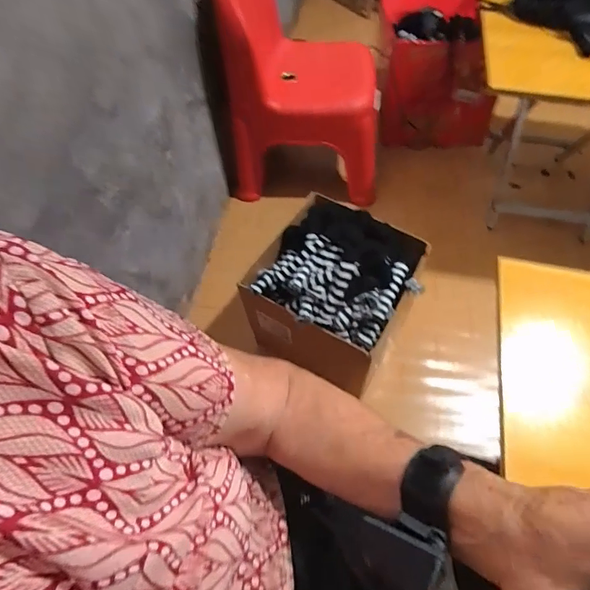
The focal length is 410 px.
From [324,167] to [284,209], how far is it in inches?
7.34

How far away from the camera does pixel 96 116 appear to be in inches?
24.45

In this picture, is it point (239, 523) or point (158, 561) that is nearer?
point (158, 561)

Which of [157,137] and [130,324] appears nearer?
[130,324]

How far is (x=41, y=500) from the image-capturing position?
0.211 meters

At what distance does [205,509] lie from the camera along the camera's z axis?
0.279 meters

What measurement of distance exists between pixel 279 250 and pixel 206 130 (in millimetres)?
439

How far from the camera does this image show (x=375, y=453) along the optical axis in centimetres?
30.6

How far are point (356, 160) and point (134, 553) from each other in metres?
1.019

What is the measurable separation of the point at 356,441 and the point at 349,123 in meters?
0.859

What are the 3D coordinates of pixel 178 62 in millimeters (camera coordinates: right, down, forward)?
(-237, -486, 830)

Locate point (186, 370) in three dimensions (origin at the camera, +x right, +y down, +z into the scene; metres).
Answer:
(-0.066, 0.045, 0.275)

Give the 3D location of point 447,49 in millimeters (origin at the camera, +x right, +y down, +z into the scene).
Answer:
(424, -685, 1012)

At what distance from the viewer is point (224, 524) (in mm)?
293

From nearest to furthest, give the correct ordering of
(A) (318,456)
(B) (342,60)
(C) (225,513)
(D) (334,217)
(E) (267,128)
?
(C) (225,513) → (A) (318,456) → (D) (334,217) → (E) (267,128) → (B) (342,60)

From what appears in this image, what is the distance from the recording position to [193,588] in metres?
0.265

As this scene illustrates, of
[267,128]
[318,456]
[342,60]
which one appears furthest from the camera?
[342,60]

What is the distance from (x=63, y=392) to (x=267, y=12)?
114.4cm

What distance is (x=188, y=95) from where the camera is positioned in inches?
35.49

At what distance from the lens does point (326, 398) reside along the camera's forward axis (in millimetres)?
354

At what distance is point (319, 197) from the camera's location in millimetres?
860

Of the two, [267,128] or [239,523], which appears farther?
[267,128]

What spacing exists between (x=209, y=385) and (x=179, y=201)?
731mm
